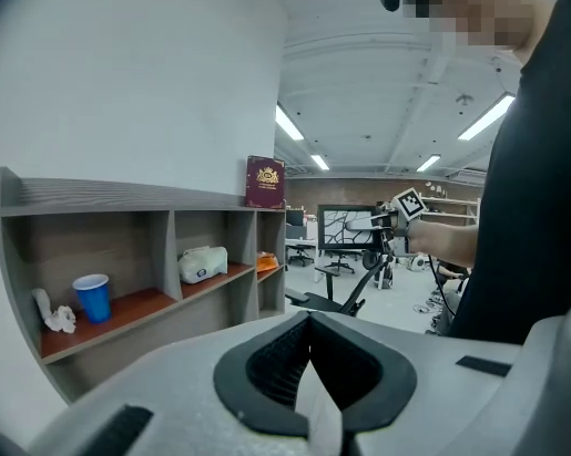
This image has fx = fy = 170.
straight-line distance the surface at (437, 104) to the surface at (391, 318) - 310 cm.
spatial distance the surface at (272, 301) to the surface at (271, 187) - 63 cm.
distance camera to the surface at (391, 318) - 172 cm.
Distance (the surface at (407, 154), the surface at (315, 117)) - 261 cm.
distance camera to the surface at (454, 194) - 341 cm.
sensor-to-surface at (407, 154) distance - 335 cm.
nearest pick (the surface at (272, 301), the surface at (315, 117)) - The surface at (272, 301).
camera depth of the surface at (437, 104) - 149 cm.
